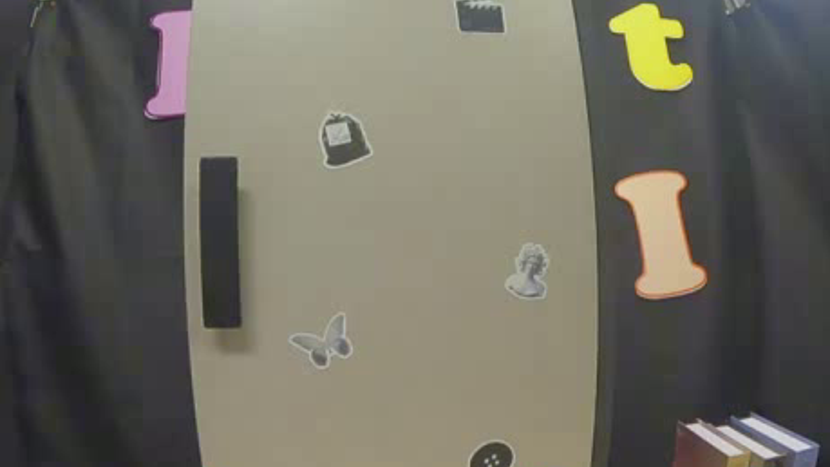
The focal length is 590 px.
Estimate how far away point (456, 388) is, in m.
0.479
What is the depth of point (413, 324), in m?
0.482
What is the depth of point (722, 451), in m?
0.600
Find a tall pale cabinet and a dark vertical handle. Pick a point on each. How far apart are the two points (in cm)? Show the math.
Tall pale cabinet: at (393, 234), depth ≈ 48.5 cm
Dark vertical handle: at (219, 241), depth ≈ 45.9 cm
Gap in the image plane ≈ 13.9 cm
Depth gap = 48.5 - 45.9 = 2.6 cm
Total distance = √(gap in the image plane² + depth gap²) = √(13.9² + 2.6²) = 14.1 cm
